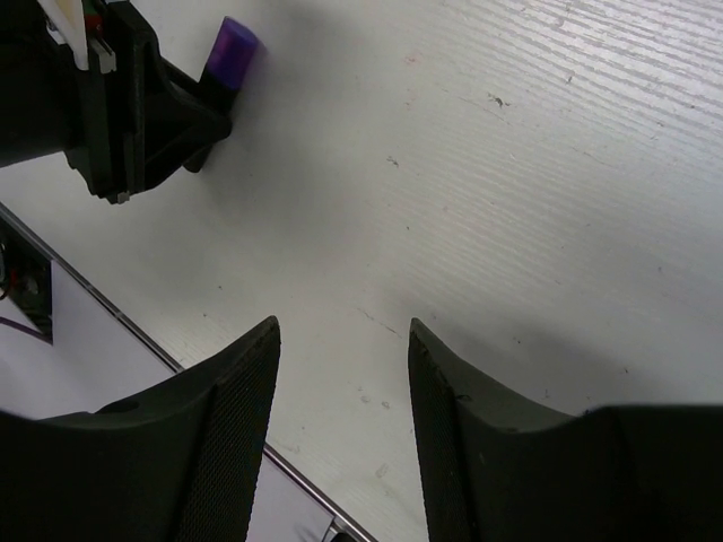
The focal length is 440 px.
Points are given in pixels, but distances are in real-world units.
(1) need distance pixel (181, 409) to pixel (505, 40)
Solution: 20.4 cm
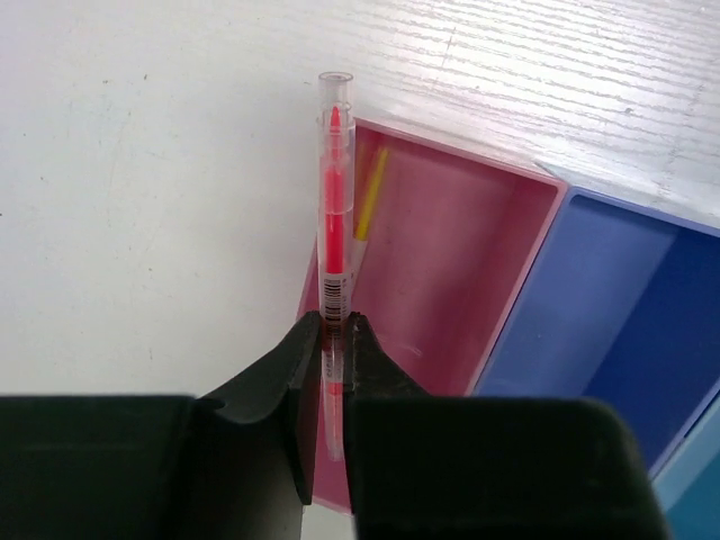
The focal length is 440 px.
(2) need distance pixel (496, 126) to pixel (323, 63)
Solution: 8.5 cm
